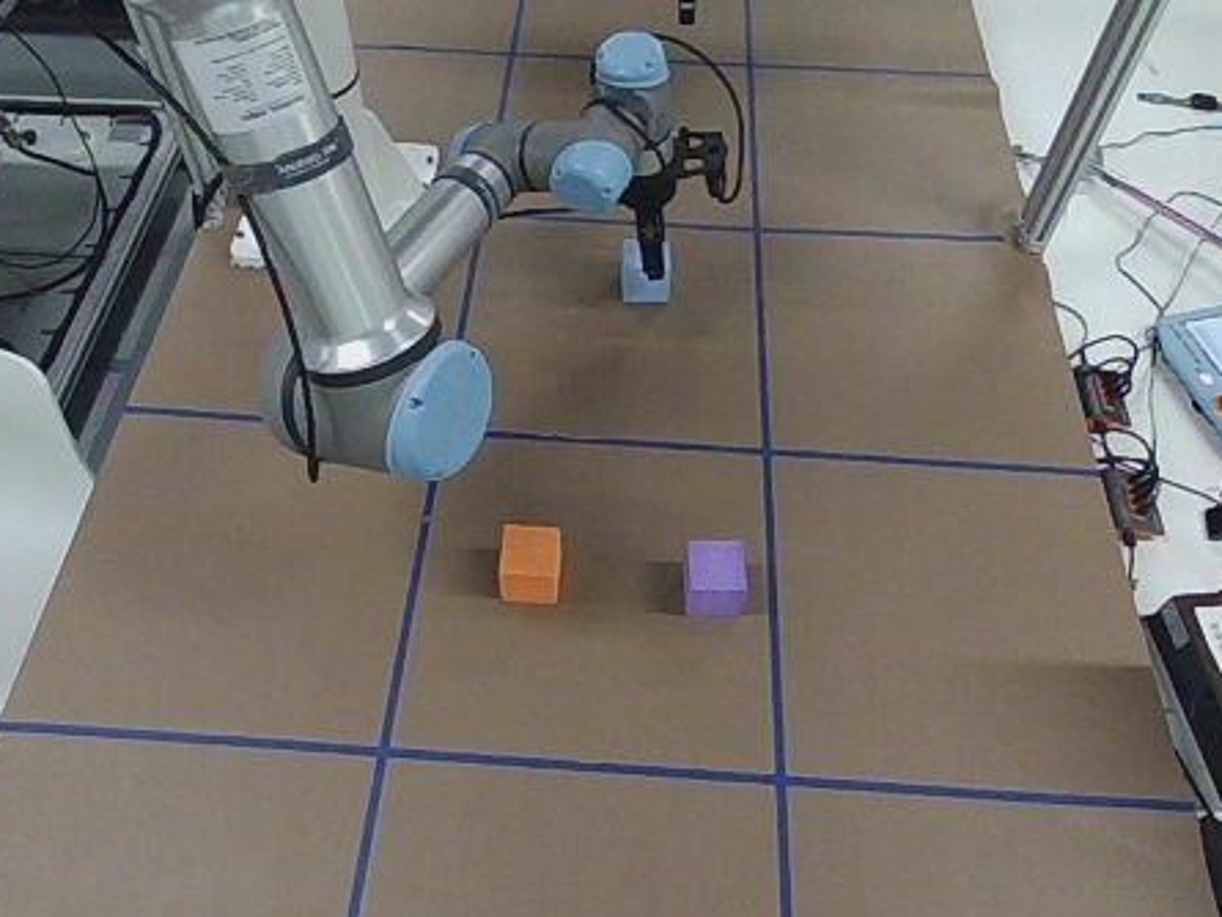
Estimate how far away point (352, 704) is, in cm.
104.8
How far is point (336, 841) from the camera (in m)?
0.97
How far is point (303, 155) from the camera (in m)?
0.69
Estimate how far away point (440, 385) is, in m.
0.79
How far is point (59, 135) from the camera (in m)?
2.69
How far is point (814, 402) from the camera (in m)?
1.28
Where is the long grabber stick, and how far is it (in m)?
(1130, 190), 1.657 m
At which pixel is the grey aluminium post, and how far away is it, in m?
(1143, 17), 1.136 m
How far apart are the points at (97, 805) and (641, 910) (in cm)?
53.5
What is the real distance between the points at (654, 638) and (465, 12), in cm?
123.1
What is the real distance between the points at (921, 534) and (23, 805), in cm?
98.6
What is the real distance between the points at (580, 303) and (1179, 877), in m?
0.93
